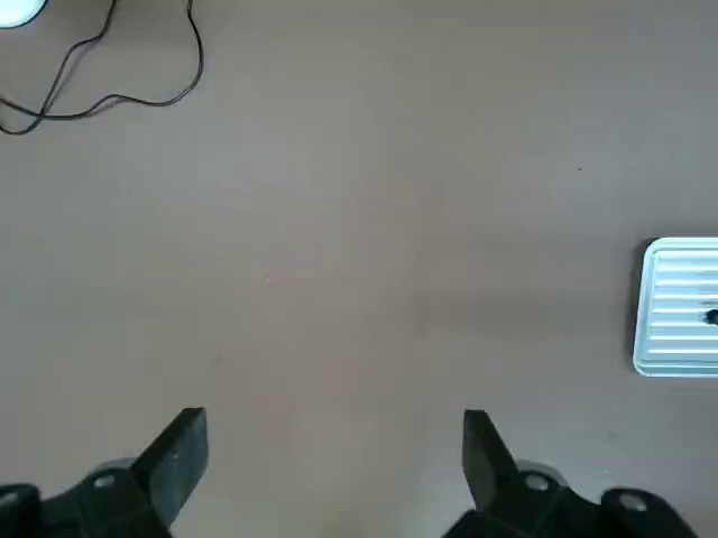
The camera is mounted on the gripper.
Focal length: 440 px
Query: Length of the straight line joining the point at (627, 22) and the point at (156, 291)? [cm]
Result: approximately 73.1cm
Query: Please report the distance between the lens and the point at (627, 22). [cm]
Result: approximately 55.1cm
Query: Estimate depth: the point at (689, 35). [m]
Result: approximately 0.551m
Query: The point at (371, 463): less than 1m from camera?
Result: yes
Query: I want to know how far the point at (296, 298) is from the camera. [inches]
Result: approximately 24.7in
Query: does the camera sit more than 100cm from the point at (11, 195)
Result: no
